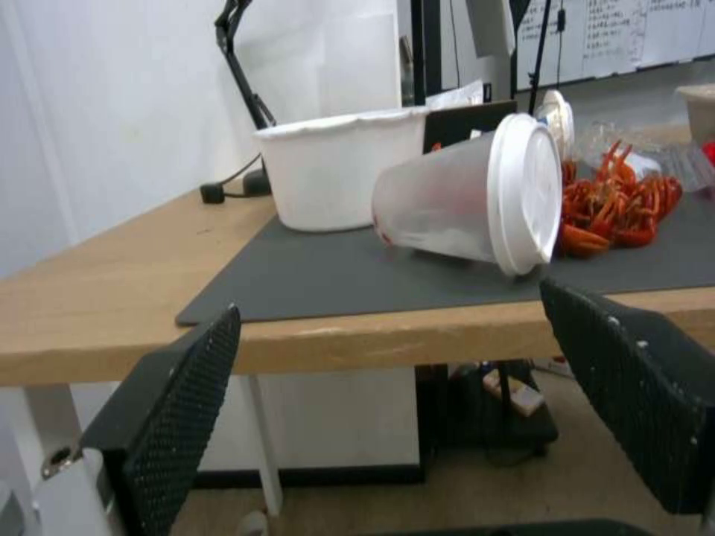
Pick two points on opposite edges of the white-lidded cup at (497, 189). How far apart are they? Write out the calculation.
True size ≈ 13.4 cm
Edge pixels: (399, 163), (561, 206)
Size in pixels = sqrt((561 - 399)^2 + (206 - 163)^2) = 168 px
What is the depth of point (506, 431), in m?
1.151
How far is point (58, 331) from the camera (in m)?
0.305
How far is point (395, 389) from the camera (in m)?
1.040
